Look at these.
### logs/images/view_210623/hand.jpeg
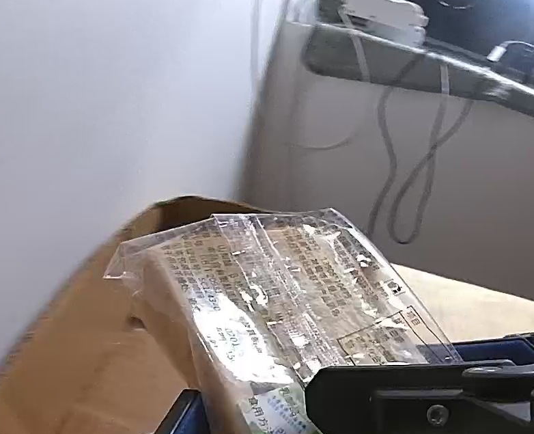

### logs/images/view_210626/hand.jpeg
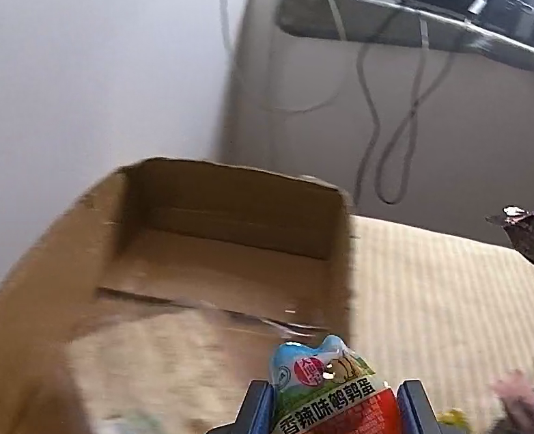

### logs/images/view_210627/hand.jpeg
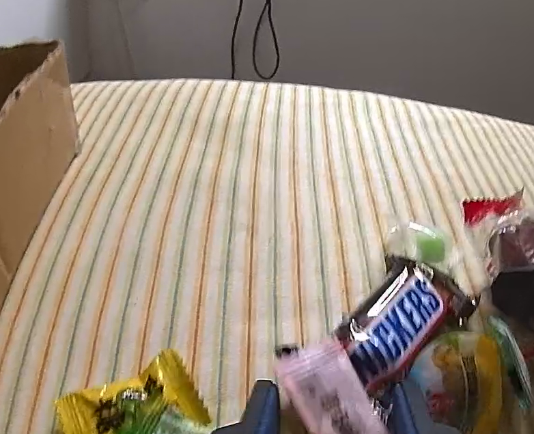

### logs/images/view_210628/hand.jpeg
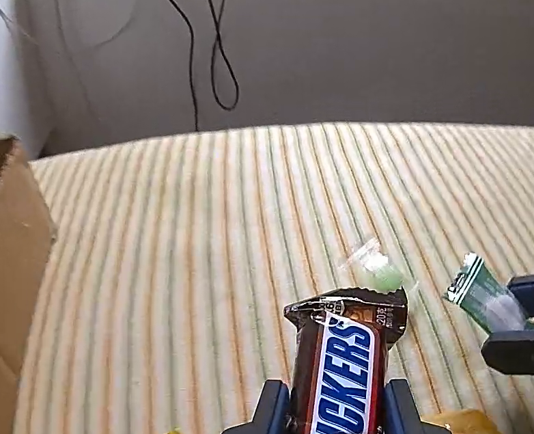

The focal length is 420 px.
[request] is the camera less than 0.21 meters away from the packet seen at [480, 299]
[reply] yep
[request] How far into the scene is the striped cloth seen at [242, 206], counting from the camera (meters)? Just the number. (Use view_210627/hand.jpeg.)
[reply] 0.188
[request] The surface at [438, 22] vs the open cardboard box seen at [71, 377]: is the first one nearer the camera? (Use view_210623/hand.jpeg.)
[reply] nope
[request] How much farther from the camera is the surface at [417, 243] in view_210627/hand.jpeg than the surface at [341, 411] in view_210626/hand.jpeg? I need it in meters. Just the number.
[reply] 0.063
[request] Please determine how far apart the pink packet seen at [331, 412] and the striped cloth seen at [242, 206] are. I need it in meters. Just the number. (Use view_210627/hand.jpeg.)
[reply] 0.105
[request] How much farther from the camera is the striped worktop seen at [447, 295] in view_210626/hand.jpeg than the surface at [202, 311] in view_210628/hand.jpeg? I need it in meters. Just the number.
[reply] 0.120
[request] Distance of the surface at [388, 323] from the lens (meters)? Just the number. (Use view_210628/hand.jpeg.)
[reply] 0.125
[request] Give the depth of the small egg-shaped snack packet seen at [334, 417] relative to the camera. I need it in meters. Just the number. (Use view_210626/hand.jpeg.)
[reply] 0.100
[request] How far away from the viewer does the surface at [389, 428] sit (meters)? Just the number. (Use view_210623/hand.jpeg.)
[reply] 0.082
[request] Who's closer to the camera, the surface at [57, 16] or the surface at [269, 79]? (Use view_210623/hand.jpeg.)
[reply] surface at [57, 16]
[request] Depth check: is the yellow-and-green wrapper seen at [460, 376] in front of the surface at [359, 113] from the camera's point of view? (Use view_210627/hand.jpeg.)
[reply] yep
